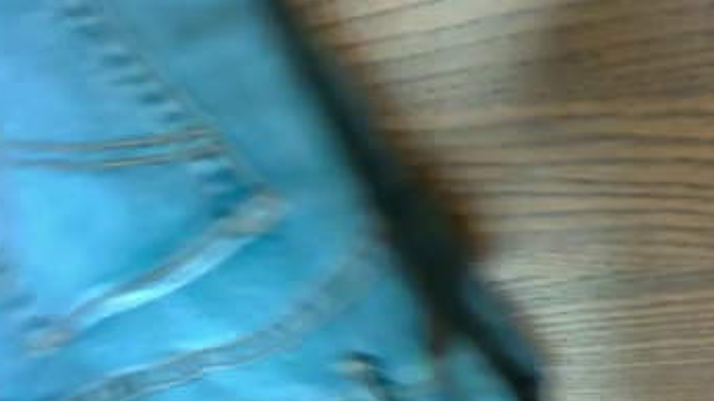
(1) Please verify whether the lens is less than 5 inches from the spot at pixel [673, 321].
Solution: No.
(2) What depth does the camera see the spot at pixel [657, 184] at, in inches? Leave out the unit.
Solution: 9.6
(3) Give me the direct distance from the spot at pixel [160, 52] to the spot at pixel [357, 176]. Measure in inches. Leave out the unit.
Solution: 3.3
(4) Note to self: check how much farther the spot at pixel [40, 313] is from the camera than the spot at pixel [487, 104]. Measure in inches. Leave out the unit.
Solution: 1.8
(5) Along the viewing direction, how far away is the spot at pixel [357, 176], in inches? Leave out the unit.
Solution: 10.3
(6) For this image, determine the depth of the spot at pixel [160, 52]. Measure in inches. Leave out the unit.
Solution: 9.7
